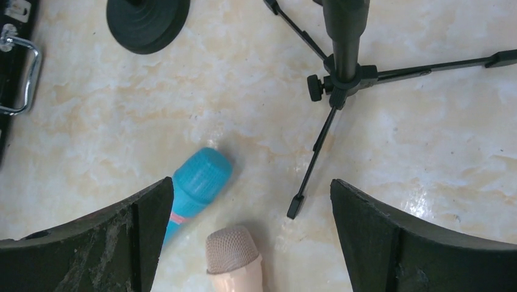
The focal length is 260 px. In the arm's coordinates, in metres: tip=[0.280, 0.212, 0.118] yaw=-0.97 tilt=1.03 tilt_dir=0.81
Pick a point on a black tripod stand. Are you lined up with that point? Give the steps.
Black tripod stand: at (352, 77)
Going straight down, the gripper lands at: (290, 183)
Gap right in the image ~ 0.058 m
Gap up in the image ~ 0.076 m
Image right, in the arm's axes = (cos(yaw), sin(yaw)) = (cos(-0.97), sin(-0.97)) = (0.565, -0.825)
Image up, in the arm's axes = (-sin(yaw), cos(yaw)) = (0.825, 0.565)
Move = gap right * image right + gap up * image up = 0.058 * (0.565, -0.825) + 0.076 * (0.825, 0.565) = (0.095, -0.005) m
Target = tip + move = (0.280, 0.212) + (0.095, -0.005) = (0.375, 0.207) m
Distance to move = sqrt(0.095**2 + (-0.005)**2) = 0.095 m
Lined up (within 0.02 m)? 0.095 >= 0.02, so no
